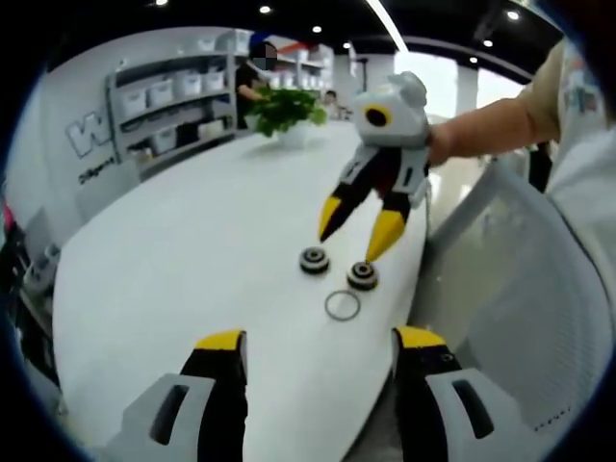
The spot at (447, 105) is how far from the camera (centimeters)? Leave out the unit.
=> 326.5
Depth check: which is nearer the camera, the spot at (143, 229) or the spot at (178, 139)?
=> spot at (143, 229)
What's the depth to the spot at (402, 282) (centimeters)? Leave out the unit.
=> 26.7
